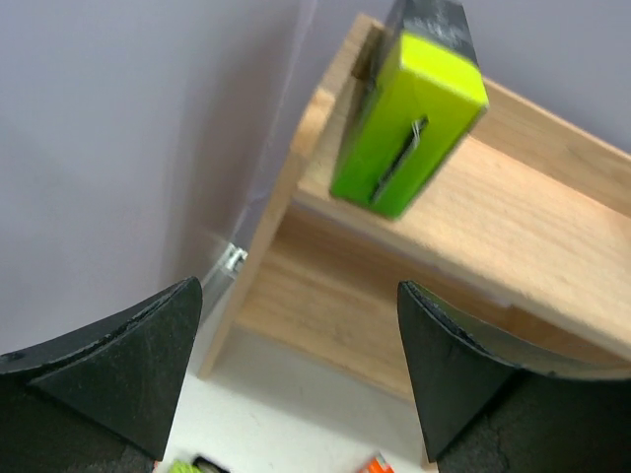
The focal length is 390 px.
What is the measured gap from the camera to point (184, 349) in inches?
5.13

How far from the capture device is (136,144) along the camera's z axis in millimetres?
236

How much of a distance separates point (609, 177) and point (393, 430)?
1.584ft

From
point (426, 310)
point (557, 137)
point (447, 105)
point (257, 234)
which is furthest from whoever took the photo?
point (557, 137)

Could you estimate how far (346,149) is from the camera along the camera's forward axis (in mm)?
270

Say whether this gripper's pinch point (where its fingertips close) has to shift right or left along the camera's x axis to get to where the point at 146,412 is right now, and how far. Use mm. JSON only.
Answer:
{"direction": "left", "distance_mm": 39}

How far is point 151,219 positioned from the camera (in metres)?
0.316

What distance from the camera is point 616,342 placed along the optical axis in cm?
29.4

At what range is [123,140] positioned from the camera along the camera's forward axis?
0.727 feet

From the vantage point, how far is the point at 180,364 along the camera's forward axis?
0.413 ft

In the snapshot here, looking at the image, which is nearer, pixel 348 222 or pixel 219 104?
pixel 348 222

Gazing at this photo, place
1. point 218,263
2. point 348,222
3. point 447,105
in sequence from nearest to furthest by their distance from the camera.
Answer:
point 447,105 → point 348,222 → point 218,263

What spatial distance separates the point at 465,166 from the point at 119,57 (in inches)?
11.65

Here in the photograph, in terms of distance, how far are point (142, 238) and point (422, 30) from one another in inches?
10.21

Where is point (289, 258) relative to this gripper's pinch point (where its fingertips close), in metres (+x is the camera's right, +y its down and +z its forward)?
(-0.026, 0.006, 0.350)

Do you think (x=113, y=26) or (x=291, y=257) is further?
(x=291, y=257)

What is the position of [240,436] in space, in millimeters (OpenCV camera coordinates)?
(-105, 280, 553)

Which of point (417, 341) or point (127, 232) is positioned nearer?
point (417, 341)

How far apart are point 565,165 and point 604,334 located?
189 mm

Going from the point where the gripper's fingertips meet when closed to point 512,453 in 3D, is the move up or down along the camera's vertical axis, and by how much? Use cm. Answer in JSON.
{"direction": "down", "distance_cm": 2.0}

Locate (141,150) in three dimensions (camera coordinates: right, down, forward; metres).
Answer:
(-0.110, -0.058, 0.246)

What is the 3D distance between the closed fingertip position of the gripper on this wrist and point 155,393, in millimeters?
63

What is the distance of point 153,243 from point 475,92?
283 millimetres

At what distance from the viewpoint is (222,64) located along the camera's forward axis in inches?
11.36

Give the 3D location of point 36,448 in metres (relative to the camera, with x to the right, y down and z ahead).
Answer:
(-0.046, 0.035, 0.064)

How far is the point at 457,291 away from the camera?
576 mm

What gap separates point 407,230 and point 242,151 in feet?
0.824
